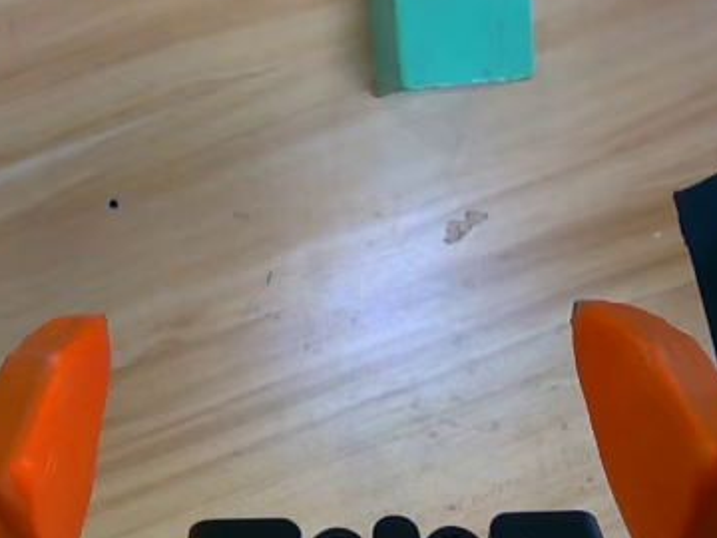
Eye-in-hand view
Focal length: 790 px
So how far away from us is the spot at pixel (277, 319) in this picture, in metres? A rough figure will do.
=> 0.28 metres
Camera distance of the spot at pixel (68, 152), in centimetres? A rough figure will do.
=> 26 centimetres
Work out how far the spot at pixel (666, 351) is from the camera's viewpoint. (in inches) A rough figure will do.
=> 5 inches
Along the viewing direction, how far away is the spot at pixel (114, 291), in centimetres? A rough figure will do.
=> 27 centimetres
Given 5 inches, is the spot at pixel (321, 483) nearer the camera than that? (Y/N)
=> N
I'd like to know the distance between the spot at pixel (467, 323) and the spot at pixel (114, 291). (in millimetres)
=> 126 millimetres
